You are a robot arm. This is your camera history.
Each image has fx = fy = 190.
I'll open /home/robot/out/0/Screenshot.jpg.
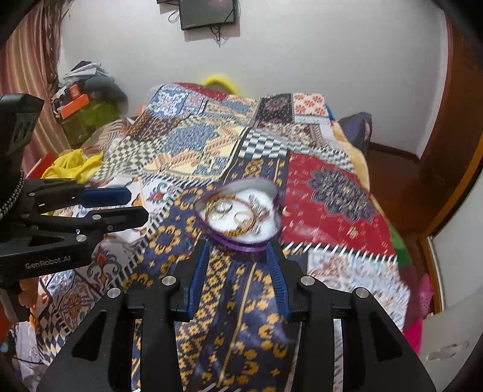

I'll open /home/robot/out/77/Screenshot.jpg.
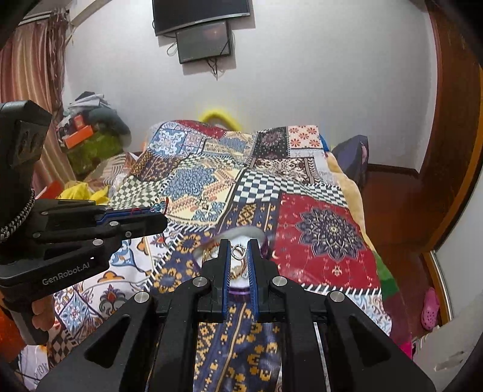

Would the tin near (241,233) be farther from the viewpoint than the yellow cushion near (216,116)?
no
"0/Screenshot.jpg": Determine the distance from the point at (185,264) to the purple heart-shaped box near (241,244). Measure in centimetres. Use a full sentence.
In the real scene, the point at (185,264) and the purple heart-shaped box near (241,244) are separated by 7.9 cm, point to point.
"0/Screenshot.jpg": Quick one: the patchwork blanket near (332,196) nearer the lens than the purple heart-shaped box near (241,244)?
no
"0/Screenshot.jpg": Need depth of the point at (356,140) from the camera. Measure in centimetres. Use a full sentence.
The depth of the point at (356,140) is 109.7 cm.
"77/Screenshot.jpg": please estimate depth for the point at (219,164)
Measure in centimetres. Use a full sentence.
The point at (219,164) appears at a camera distance of 46.2 cm.
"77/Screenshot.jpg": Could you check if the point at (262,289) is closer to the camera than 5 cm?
no
